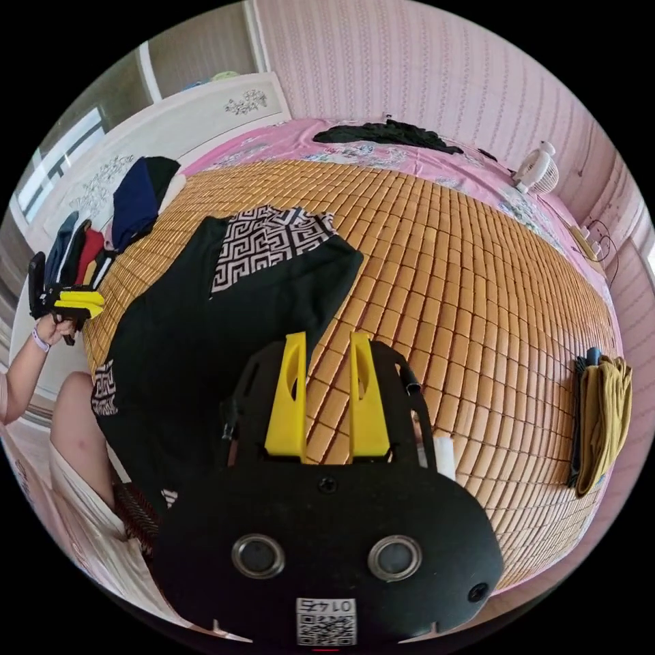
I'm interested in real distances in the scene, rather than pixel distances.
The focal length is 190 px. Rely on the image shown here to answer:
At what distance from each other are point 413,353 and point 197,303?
13.76 inches

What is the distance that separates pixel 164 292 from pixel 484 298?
23.35 inches

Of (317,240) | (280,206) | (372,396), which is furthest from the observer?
(280,206)

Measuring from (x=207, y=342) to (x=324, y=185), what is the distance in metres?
0.47

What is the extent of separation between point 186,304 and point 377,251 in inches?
13.79

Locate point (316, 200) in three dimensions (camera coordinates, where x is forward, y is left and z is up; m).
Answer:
(0.388, 0.029, 0.315)

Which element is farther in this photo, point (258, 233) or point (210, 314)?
point (258, 233)

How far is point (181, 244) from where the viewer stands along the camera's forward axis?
382 millimetres

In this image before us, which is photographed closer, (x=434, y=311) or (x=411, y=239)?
(x=434, y=311)

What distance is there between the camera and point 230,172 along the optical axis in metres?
0.56

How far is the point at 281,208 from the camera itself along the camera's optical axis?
1.268ft

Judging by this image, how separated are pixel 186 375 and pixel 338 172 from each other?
2.084 ft

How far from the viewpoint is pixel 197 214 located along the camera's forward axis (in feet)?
1.42

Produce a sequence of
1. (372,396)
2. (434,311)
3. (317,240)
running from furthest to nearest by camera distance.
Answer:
(317,240), (434,311), (372,396)

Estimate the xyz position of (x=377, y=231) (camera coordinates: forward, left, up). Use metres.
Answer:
(0.328, -0.094, 0.196)

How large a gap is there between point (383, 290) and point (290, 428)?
259 millimetres

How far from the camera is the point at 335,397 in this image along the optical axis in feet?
0.73

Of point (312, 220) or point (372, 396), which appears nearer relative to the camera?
point (372, 396)

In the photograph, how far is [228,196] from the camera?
1.474ft

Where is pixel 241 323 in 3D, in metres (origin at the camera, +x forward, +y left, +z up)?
(0.263, 0.128, 0.016)

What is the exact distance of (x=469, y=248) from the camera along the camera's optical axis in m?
0.30

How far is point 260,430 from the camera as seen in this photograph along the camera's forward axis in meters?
0.06

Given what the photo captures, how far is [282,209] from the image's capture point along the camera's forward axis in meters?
0.38
